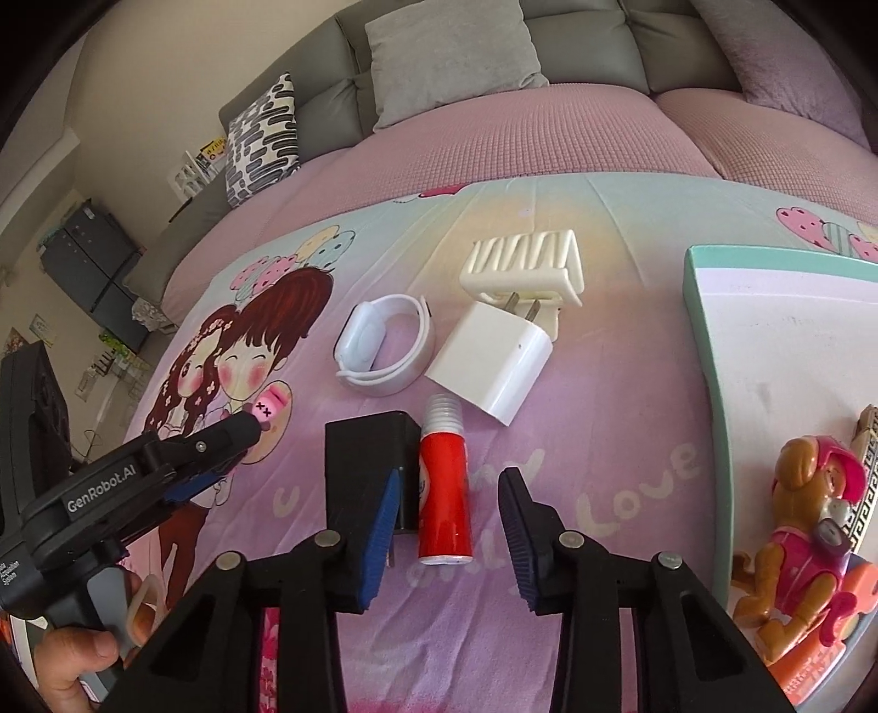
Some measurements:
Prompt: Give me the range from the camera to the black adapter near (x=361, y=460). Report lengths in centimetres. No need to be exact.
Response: about 13 centimetres

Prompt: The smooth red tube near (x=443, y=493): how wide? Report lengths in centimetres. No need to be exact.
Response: about 2 centimetres

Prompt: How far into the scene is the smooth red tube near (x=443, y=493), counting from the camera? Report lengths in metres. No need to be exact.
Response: about 0.12 metres

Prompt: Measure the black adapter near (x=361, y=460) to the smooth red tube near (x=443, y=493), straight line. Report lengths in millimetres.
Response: about 38 millimetres

